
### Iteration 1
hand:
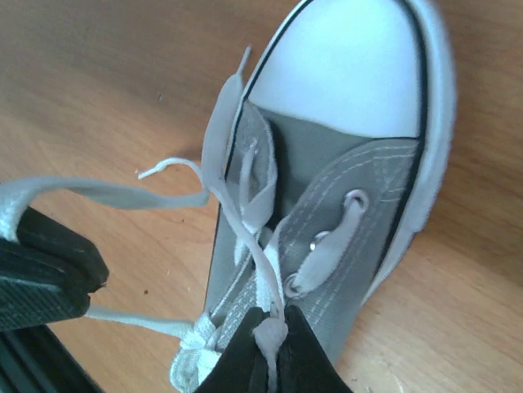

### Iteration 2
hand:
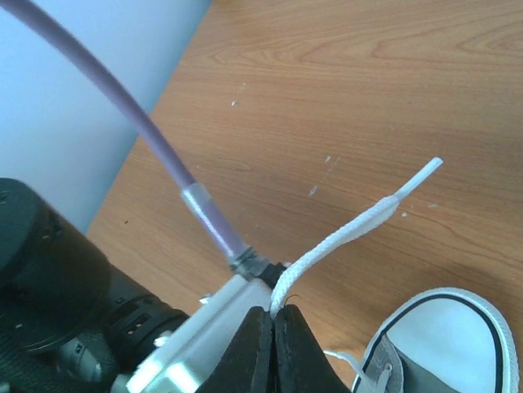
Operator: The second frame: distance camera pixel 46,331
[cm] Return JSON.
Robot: {"result_cm": 14.6}
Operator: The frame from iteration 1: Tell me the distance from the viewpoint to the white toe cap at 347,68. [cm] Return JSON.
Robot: {"result_cm": 11.5}
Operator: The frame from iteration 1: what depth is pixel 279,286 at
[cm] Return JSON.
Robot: {"result_cm": 10.8}
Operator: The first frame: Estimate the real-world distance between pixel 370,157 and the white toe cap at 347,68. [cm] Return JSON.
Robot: {"result_cm": 3.1}
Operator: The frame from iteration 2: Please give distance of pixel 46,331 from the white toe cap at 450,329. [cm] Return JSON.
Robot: {"result_cm": 22.3}
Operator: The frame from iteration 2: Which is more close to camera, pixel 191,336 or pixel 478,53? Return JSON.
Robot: {"result": "pixel 191,336"}
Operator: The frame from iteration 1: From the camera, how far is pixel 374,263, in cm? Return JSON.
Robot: {"result_cm": 11.9}
